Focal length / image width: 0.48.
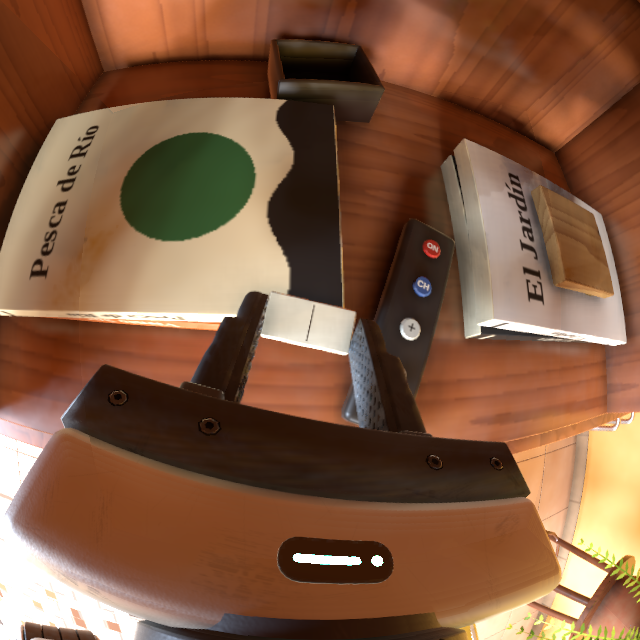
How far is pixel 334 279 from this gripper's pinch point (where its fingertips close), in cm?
4.4

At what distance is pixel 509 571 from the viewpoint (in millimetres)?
37

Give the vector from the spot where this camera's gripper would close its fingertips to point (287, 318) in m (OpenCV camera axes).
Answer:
(-0.011, -0.002, -0.001)

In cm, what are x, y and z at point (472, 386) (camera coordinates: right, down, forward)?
(12.9, 5.6, 23.4)

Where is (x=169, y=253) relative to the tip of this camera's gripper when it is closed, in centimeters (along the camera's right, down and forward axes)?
(-8.7, -4.2, 1.7)

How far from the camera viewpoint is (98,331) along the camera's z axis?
7.34 inches

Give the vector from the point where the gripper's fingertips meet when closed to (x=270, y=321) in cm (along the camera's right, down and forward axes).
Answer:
(-1.9, -0.1, -0.3)

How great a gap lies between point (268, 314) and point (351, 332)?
43 mm

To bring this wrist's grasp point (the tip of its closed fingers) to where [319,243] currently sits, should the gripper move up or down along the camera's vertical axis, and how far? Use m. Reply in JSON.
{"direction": "up", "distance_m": 0.050}

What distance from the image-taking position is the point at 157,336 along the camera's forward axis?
0.20 metres

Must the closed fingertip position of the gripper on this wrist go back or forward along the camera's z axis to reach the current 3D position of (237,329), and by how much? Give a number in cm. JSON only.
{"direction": "back", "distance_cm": 4.3}

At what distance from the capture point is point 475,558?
0.04 meters

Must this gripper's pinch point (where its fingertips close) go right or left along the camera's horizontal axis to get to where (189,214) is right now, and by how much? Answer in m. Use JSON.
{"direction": "left", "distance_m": 0.079}

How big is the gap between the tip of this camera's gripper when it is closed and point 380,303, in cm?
8.6

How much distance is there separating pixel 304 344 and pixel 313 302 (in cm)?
2.2

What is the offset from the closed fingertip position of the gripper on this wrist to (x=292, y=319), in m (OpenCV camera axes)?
(-0.009, -0.002, -0.001)

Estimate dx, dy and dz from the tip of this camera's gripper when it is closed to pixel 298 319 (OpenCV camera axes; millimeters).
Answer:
(-6, -2, 0)

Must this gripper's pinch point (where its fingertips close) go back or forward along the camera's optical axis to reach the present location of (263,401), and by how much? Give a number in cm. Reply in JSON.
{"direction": "forward", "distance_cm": 4.9}

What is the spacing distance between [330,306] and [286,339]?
2.8 centimetres

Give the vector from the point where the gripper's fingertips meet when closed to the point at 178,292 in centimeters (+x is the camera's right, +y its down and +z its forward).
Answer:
(-7.8, -1.8, 1.3)
